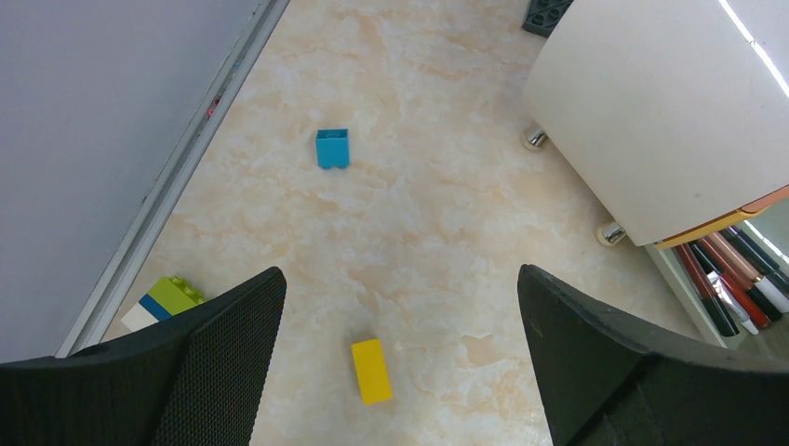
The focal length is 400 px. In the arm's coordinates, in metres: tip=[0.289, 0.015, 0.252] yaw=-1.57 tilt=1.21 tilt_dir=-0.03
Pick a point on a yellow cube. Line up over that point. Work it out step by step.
Yellow cube: at (366, 350)
Going straight down, the gripper lands at: (381, 328)
Offset right in the picture ≈ -0.014 m
Offset up in the picture ≈ -0.020 m
Picture right, in the arm's axes = (cos(yaw), sin(yaw)) = (cos(-1.57), sin(-1.57)) = (0.001, -1.000)
Picture up, in the arm's axes = (-sin(yaw), cos(yaw)) = (1.000, 0.001)
Move = offset right · picture right + offset up · picture up = -0.014 · (0.001, -1.000) + (-0.020) · (1.000, 0.001) = (-0.020, 0.014) m
Goal = tip + move = (0.289, 0.015) + (-0.020, 0.014) = (0.269, 0.029) m
Distance to move = √((-0.020)² + 0.014²) = 0.024 m
Already lined up (within 0.02 m)? 0.024 ≥ 0.02, so no
